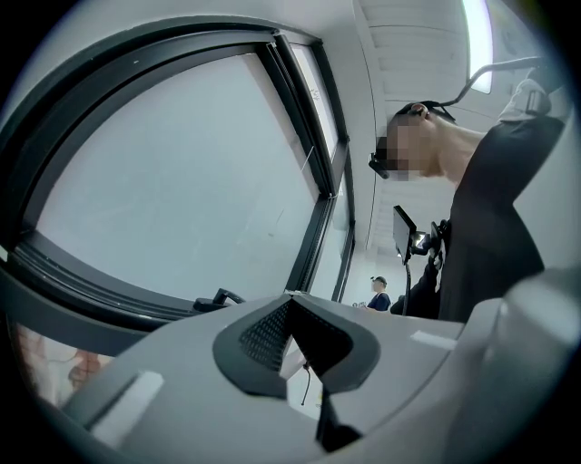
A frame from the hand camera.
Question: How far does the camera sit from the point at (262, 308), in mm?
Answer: Around 83 millimeters

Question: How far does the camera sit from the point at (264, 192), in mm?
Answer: Around 473 millimeters

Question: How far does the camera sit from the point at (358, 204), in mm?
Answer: Around 2334 millimeters

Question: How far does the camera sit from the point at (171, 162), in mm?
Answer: Around 205 millimeters

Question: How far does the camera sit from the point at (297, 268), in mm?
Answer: Around 732 millimeters

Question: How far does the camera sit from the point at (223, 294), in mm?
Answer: Around 307 millimeters

